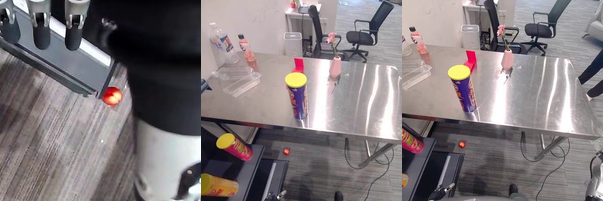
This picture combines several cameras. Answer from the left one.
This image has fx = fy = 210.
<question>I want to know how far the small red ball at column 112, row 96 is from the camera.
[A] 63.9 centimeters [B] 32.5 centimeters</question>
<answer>A</answer>
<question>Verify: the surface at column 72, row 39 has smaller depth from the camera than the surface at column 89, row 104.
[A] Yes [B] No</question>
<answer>A</answer>
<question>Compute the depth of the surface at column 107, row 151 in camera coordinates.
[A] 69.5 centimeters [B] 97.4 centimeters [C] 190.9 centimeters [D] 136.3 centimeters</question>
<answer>A</answer>
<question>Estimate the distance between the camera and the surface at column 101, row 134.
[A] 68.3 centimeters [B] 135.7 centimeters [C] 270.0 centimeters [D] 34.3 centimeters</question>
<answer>A</answer>
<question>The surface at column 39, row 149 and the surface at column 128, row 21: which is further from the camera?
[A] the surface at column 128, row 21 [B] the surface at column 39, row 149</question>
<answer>B</answer>
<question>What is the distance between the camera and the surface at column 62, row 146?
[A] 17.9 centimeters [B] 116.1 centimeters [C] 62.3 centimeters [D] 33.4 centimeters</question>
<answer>C</answer>
